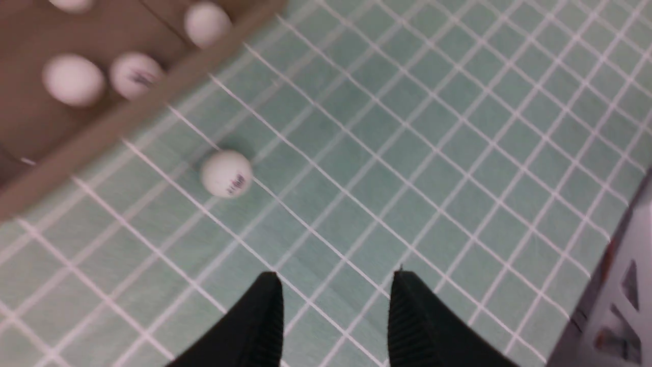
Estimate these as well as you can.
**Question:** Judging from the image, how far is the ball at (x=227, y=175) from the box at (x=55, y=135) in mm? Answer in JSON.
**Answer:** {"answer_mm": 158}

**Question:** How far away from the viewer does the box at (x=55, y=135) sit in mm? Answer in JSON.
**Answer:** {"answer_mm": 400}

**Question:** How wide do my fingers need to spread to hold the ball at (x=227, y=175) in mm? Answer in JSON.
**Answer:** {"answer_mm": 46}

